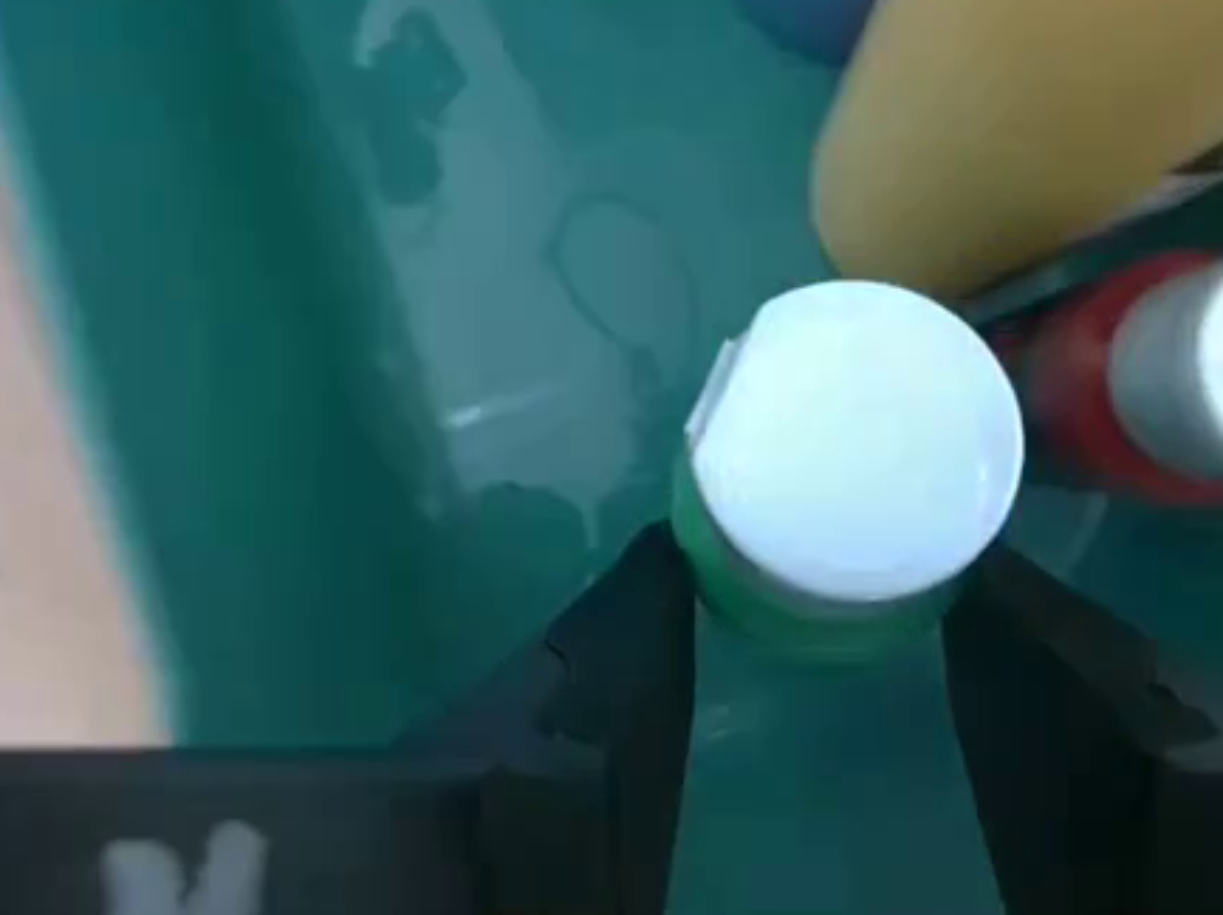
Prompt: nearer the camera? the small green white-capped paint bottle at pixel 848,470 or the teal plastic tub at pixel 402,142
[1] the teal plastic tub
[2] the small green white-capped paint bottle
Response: 2

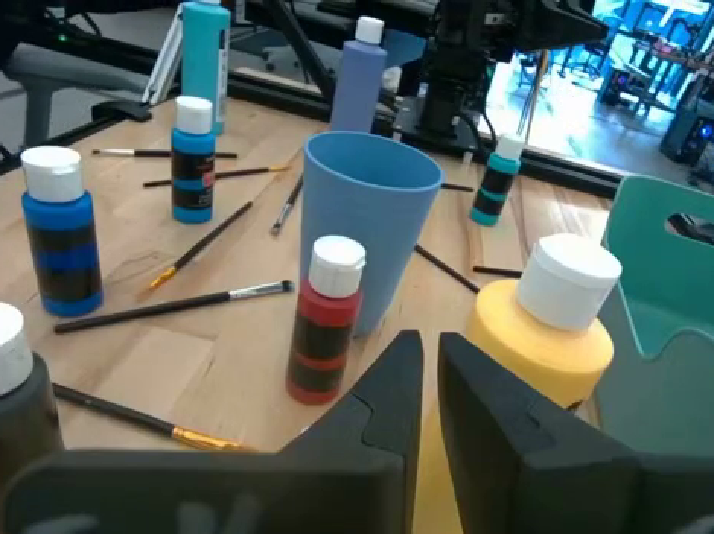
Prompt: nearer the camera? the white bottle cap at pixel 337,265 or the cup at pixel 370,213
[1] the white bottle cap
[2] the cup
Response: 1

